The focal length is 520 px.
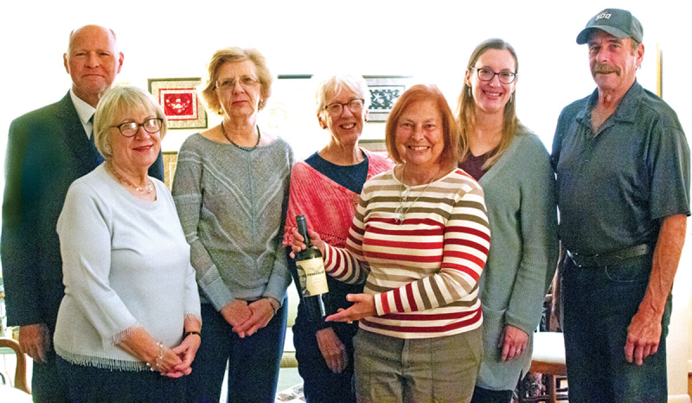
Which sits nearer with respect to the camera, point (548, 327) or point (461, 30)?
point (548, 327)

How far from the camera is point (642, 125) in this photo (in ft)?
5.09

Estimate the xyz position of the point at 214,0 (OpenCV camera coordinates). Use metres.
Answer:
(-0.96, -1.48, 3.81)

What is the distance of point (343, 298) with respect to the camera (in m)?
1.68

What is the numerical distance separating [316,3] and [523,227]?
9.56 feet

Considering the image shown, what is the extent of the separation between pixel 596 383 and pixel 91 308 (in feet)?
5.09

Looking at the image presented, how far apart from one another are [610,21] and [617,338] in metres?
0.97

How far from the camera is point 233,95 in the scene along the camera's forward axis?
1.70 meters

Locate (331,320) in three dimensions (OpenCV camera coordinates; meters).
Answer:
(-0.04, 0.34, 1.49)

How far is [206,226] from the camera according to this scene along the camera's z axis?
169 centimetres

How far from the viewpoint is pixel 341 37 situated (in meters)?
4.06

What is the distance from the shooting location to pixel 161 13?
3.88 meters

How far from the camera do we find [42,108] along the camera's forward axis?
169cm

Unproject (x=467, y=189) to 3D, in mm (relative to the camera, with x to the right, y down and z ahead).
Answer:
(326, -33, 1397)

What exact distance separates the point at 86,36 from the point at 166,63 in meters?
2.57

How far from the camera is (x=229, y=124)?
69.4 inches

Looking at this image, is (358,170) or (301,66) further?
(301,66)

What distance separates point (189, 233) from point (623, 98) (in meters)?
1.42

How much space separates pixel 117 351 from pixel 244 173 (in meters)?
0.65

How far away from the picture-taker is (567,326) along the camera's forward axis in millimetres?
1752

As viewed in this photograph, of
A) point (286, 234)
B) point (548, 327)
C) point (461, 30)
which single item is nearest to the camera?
point (286, 234)

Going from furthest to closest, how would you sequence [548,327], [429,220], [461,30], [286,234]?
[461,30] > [548,327] > [286,234] > [429,220]

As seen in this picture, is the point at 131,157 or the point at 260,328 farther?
the point at 260,328
